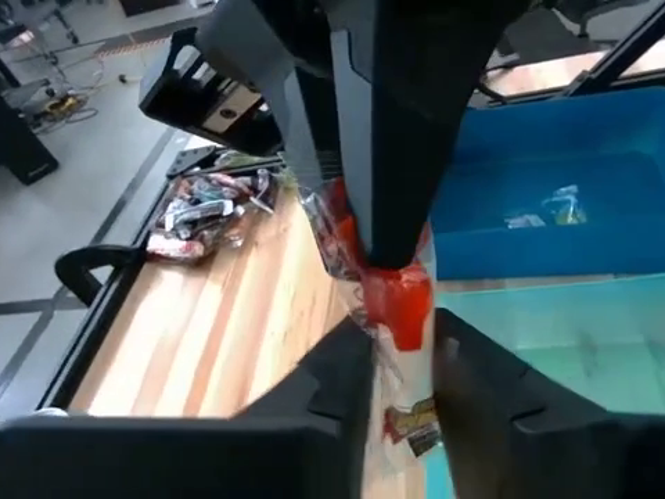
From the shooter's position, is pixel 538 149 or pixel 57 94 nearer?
pixel 538 149

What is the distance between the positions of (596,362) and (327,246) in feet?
1.013

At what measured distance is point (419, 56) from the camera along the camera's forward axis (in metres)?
0.094

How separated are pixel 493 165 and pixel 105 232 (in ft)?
7.558

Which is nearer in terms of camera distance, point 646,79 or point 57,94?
point 646,79

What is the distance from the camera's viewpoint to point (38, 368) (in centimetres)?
180.2

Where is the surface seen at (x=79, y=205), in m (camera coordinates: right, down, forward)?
(-1.432, -0.248, 2.648)

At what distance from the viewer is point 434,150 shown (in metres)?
0.098

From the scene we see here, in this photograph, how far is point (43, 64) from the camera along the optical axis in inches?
184.49

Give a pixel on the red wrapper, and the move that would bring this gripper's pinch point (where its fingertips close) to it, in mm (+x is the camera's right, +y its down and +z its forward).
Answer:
(402, 308), offset (-3, -8, -15)

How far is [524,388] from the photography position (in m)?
0.065

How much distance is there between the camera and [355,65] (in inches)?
3.60

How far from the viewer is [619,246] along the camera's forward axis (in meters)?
0.333

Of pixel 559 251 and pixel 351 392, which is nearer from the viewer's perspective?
pixel 351 392

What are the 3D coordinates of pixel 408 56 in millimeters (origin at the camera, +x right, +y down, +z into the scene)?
(16, -40, 92)

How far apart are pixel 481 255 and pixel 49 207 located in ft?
9.795

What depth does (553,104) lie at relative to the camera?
0.445 metres

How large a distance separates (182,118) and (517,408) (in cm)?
16.3
